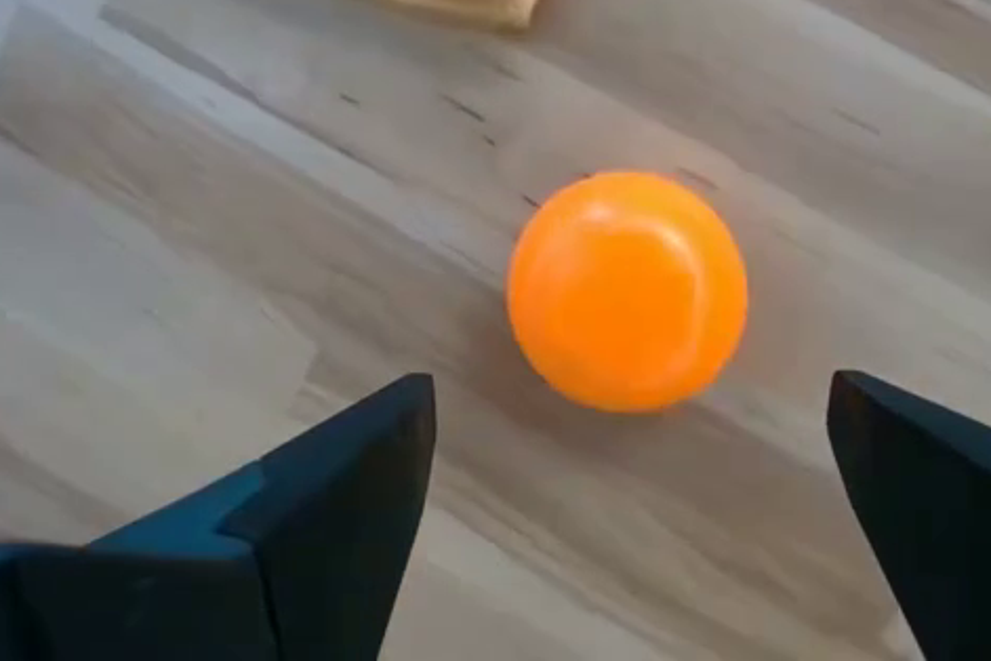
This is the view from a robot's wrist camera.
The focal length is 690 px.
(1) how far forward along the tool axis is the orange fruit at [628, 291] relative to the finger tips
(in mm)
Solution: roughly 38 mm
